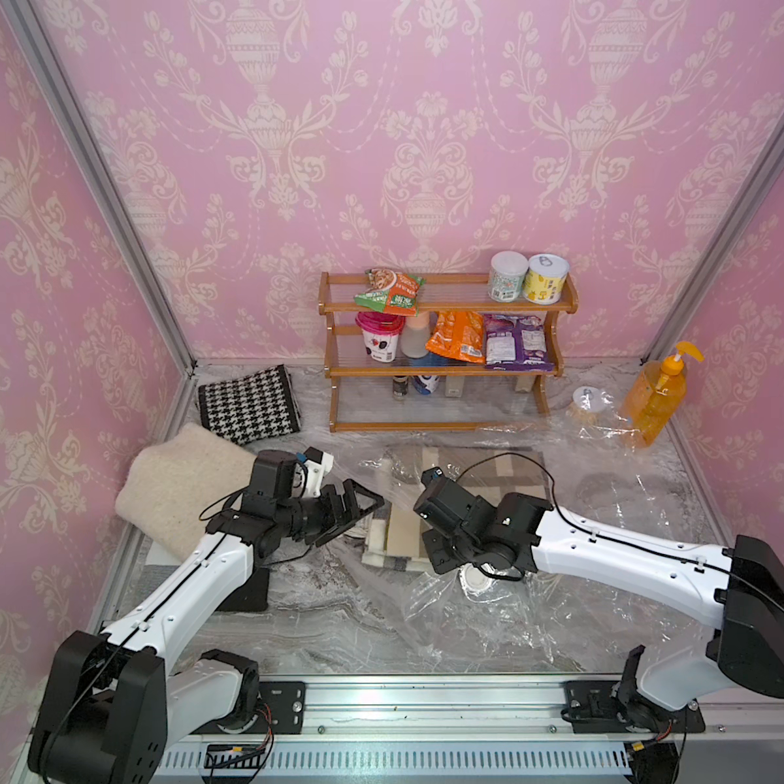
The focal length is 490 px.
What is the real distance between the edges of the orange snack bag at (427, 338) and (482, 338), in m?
0.125
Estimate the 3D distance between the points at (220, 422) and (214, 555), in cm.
54.0
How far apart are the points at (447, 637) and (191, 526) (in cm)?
49.6
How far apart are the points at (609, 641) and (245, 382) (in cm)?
89.6
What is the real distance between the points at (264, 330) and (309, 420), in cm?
26.2
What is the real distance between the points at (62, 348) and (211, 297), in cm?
36.7
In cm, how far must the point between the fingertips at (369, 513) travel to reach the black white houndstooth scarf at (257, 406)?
41.8
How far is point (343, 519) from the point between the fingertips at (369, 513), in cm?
10.0
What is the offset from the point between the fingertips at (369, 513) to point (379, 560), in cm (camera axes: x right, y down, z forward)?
1.4, 9.9, 6.6
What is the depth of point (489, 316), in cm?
107.0
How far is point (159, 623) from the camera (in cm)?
46.0
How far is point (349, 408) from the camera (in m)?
1.139
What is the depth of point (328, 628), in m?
0.833
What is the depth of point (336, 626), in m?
0.837
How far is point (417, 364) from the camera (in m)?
1.049
